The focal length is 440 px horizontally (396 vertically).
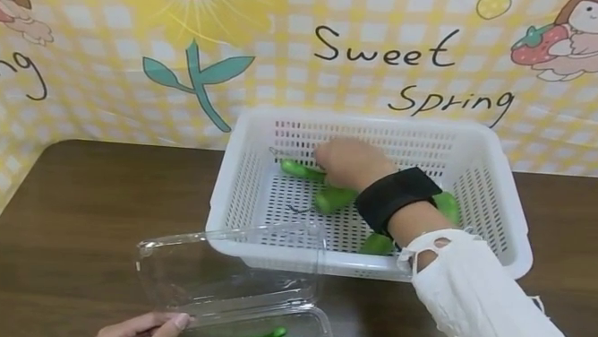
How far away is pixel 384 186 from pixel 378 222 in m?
0.040

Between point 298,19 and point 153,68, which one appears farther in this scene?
point 153,68

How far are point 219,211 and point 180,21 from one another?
0.226 meters

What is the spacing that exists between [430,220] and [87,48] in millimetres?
434

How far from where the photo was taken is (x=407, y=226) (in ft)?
1.336

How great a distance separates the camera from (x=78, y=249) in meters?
0.566

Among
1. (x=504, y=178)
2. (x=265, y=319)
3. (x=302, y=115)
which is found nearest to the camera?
(x=265, y=319)

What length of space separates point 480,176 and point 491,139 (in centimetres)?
5.6

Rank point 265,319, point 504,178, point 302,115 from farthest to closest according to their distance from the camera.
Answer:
1. point 302,115
2. point 504,178
3. point 265,319

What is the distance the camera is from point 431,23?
48.2 centimetres

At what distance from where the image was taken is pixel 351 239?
586mm

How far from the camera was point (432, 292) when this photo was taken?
337 millimetres

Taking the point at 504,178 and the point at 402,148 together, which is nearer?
the point at 504,178

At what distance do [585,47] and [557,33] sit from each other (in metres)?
0.038

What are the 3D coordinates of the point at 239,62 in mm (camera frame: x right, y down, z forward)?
(-71, -138, 547)

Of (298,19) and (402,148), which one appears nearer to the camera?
(298,19)

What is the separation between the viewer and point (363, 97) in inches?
23.22

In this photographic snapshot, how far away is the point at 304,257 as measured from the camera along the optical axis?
426 mm

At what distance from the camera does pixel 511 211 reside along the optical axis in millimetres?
500

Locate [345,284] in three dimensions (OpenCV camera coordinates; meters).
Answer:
(0.058, 0.158, 0.519)

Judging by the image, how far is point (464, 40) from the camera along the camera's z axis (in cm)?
49.9

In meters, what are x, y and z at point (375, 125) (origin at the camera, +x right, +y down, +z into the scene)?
(0.109, -0.064, 0.632)

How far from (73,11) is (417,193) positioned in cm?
41.6
